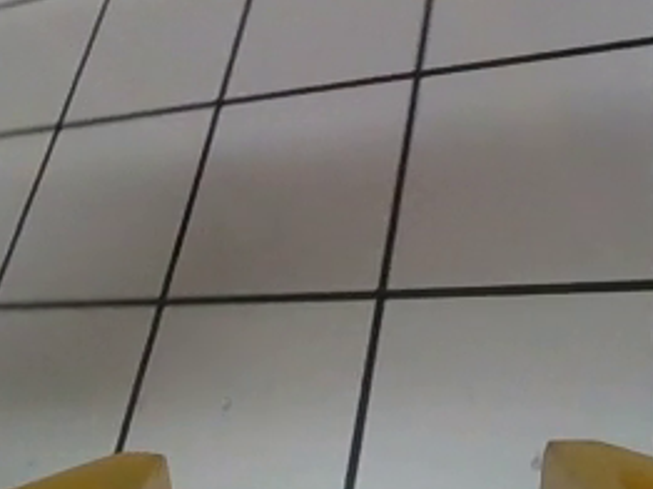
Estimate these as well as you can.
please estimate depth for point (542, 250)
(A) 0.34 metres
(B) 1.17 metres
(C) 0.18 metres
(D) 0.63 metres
A
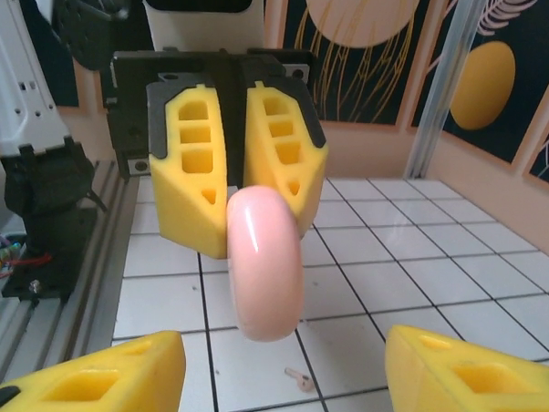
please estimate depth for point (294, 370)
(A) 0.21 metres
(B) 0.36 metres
B
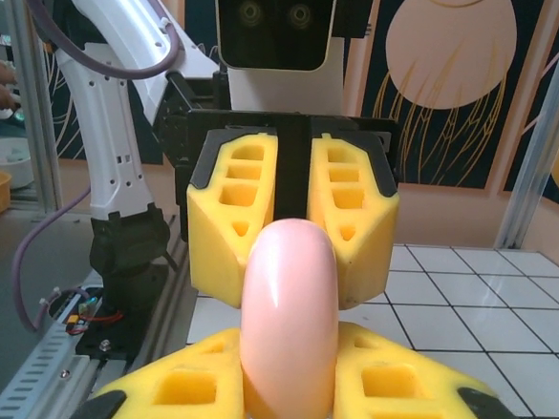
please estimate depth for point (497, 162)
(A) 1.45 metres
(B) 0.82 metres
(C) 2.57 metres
B
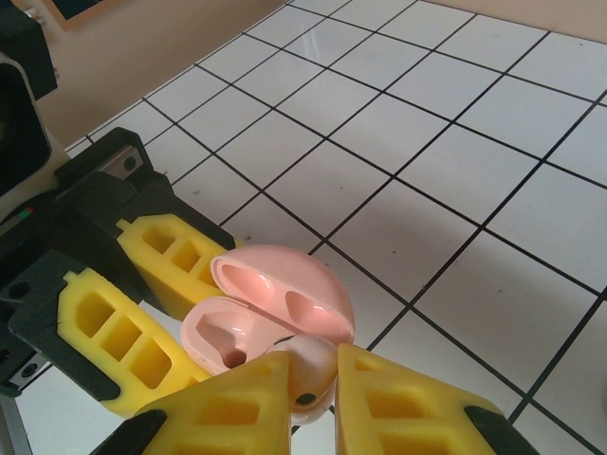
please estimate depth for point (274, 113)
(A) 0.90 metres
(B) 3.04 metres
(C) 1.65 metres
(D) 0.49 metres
D
